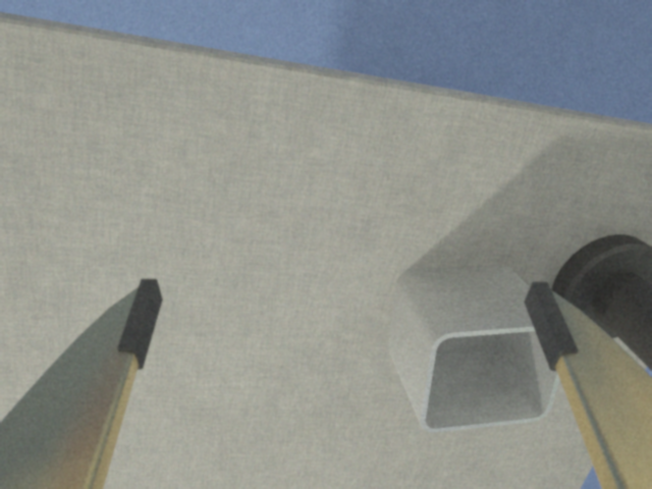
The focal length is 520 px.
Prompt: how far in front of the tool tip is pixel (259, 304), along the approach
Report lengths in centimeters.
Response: The along-axis distance from the fingertips to pixel (259, 304) works out to 15.2 cm.

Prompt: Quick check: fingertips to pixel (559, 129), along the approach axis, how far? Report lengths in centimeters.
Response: The forward distance from the fingertips along the approach axis to pixel (559, 129) is 21.5 cm.

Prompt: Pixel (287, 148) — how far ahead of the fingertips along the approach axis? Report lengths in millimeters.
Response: The gripper's remaining advance to be level with pixel (287, 148) is 186 mm.

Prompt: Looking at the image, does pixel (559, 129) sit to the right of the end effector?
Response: yep

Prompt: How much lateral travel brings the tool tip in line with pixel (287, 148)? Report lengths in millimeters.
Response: The left/right displacement of pixel (287, 148) relative to the tool tip is 28 mm left.

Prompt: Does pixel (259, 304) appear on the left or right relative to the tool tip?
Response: Horizontally, pixel (259, 304) is offset from the gripper to the left.

